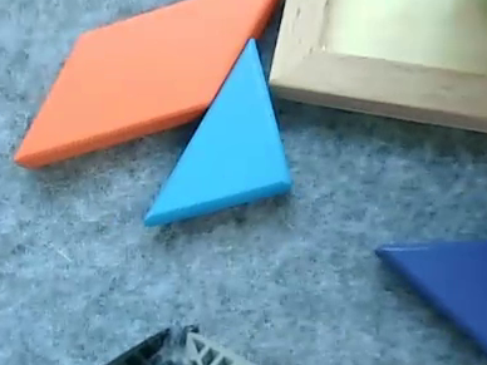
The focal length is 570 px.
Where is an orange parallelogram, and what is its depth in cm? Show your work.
Position in the image: (138, 77)
Opposite edges: (134, 16), (170, 127)
Size in the image = √((170 - 134)² + (127 - 16)²) = 117 px
True size ≈ 2.7 cm
Depth = focal length × true size / size in the image = 570 × 2.7 / 117 = 13.2 cm
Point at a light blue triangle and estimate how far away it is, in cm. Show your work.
Position in the image: (234, 164)
Opposite edges: (196, 130), (291, 186)
Size in the image = √((291 - 196)² + (186 - 130)²) = 110 px
True size ≈ 2.5 cm
Depth = focal length × true size / size in the image = 570 × 2.5 / 110 = 13.0 cm
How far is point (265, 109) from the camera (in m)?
0.125
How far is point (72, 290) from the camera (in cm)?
14.0
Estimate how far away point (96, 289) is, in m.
0.139
